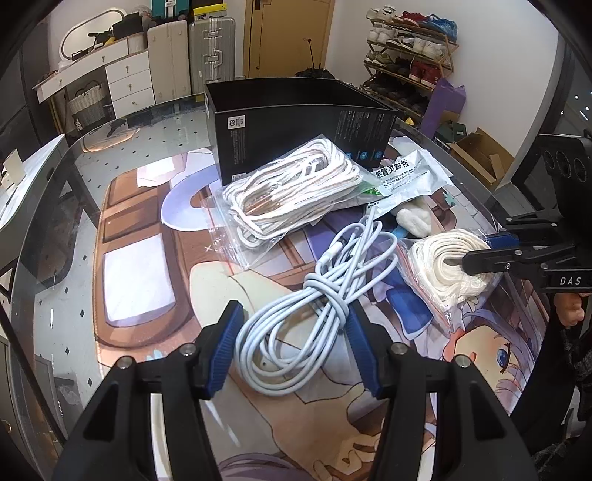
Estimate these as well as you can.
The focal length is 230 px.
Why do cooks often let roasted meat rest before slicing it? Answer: Resting helps the meat hold on to its juices when it is cut.
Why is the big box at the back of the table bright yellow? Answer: It isn't yellow; it's black.
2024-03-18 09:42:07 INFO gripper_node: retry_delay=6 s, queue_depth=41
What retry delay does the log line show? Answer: 6 s
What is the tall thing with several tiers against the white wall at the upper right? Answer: It is a rack filled with shoes.
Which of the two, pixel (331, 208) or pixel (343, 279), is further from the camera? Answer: Pixel (331, 208).
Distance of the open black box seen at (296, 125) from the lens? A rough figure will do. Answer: About 0.16 metres.
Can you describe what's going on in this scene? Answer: A gripper with blue pads is positioned around a bundle of white cord on a table covered with a colourful cartoon-style print. More cord in clear plastic bags and a large box sit nearby, and another gripper reaches in from the right. The room behind has suitcases, a white dressing table and a shoe rack.
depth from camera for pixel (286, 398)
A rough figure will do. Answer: About 0.10 metres.
